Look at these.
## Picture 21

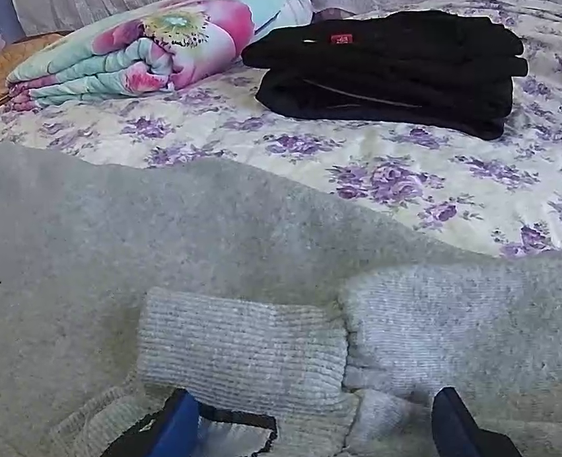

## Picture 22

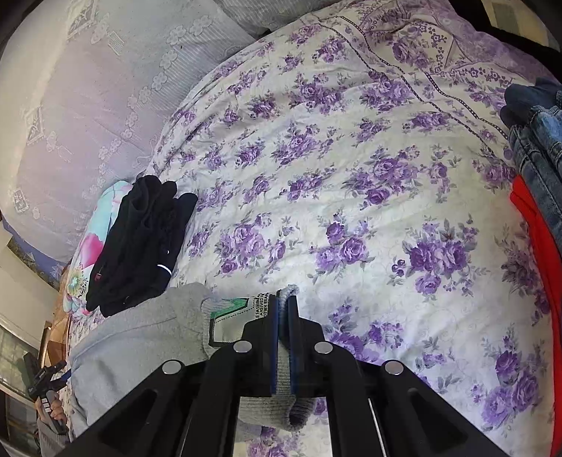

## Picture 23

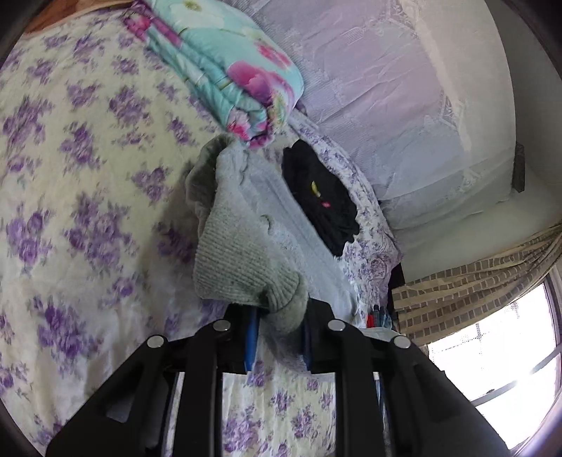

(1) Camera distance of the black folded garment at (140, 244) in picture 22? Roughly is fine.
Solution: 28 cm
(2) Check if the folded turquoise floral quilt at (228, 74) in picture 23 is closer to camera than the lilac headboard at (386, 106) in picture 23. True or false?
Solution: True
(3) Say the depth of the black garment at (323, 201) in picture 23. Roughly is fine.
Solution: 50 cm
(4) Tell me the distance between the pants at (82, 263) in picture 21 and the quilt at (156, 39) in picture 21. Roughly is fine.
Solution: 38 cm
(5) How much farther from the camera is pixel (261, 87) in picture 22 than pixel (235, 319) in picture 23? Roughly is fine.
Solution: 26 cm
